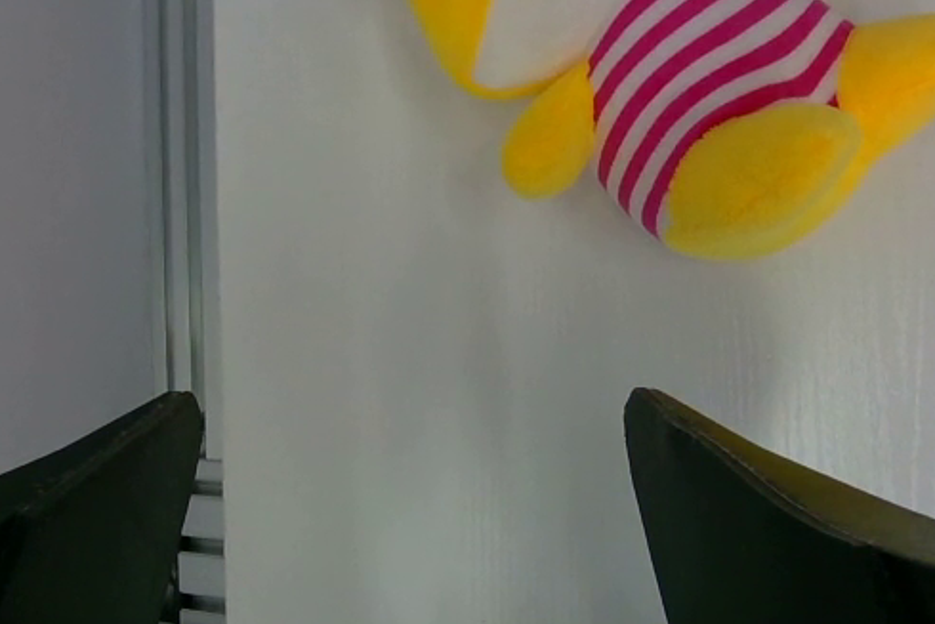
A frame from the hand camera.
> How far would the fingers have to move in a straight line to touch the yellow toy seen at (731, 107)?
13.1 cm
